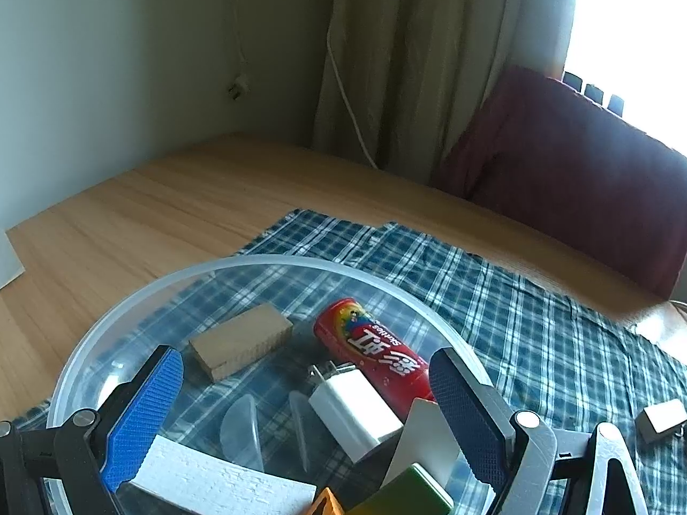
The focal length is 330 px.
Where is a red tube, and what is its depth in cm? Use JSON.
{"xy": [372, 349], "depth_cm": 17.0}
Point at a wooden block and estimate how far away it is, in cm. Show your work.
Location: (239, 332)
Opposite edges: (232, 317), (254, 362)
Size in the image = √((254 − 232)² + (362 − 317)²) = 50 px
Actual size ≈ 3.0 cm
Distance = focal length × actual size ÷ size in the image = 330 × 3.0 ÷ 50 = 19.8 cm
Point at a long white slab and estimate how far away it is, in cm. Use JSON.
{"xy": [224, 489], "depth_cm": 11.1}
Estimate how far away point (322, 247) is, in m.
0.30
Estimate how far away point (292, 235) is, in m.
0.31
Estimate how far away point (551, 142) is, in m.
0.39
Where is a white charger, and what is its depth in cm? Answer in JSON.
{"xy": [351, 410], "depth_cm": 13.9}
